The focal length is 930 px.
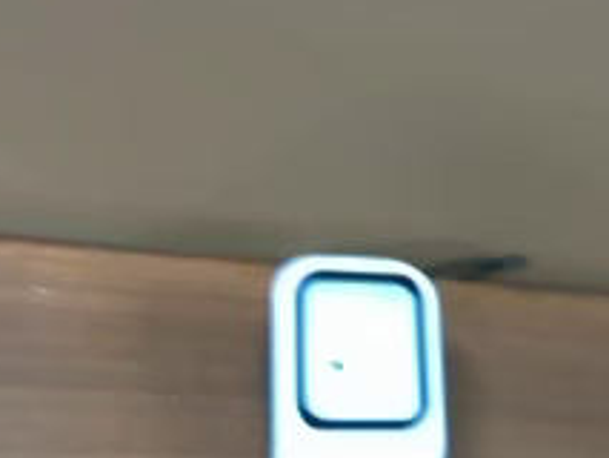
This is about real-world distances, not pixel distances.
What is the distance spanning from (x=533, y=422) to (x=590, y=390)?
0.051m

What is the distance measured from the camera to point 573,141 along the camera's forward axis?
53.7cm

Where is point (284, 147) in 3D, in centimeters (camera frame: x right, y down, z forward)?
(-1.0, -4.6, 54.1)

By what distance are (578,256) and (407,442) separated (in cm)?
22.2

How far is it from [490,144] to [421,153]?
40mm

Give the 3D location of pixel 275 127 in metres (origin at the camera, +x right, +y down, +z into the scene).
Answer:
(-0.015, -0.056, 0.529)

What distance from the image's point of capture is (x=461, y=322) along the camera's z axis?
0.603 m

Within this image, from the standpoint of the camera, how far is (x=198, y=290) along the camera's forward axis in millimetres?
583

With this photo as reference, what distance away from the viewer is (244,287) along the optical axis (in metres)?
0.589

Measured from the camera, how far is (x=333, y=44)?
48.4 cm

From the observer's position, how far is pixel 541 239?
608mm

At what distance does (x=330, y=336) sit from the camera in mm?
482

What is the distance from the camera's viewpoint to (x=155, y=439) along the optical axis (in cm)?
51.7

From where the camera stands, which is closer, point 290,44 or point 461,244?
point 290,44

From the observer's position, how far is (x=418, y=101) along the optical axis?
514 millimetres

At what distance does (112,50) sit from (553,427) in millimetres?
339

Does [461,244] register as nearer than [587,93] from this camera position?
No

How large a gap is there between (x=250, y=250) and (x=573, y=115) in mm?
222

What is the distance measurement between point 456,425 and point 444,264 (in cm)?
12.0

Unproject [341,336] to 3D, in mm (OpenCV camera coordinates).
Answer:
(20, 57, 483)
